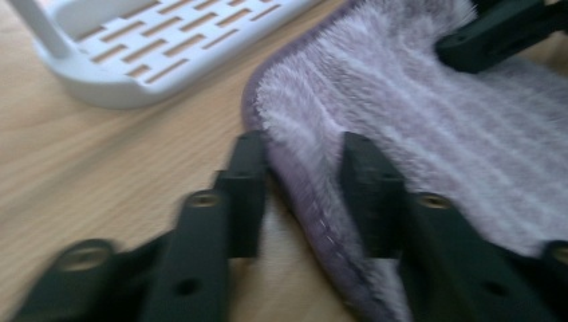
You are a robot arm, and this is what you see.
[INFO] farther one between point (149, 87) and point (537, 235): Point (149, 87).
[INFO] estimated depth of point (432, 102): 0.119 m.
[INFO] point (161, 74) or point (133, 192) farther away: Point (161, 74).
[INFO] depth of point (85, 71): 0.116 m.
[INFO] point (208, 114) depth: 0.126 m.
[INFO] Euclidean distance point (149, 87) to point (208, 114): 0.027 m.
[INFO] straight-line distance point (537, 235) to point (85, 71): 0.174 m.
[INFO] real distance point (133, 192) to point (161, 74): 0.055 m.
